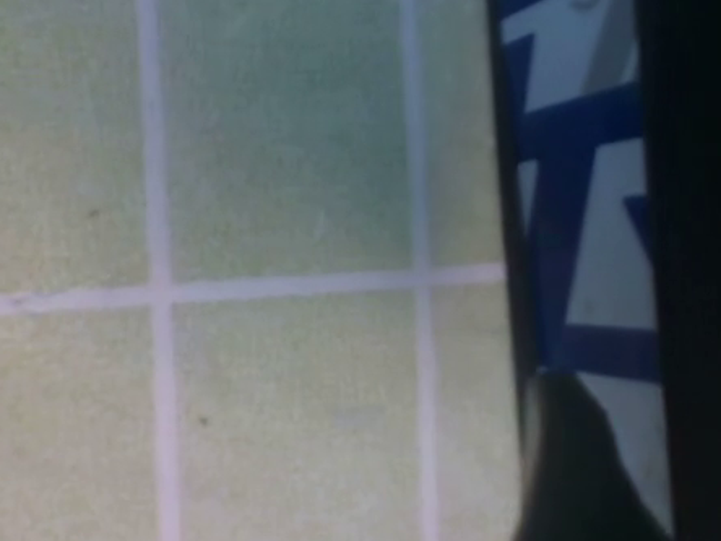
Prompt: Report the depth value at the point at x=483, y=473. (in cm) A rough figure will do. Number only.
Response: 16

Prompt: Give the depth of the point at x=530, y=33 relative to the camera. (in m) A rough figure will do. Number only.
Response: 0.15

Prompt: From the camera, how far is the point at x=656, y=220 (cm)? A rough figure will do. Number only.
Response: 13

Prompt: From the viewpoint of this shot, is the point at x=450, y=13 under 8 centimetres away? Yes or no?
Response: No

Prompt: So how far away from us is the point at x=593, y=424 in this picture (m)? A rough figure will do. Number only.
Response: 0.10

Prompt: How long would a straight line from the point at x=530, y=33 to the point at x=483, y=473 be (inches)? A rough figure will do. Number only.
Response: 3

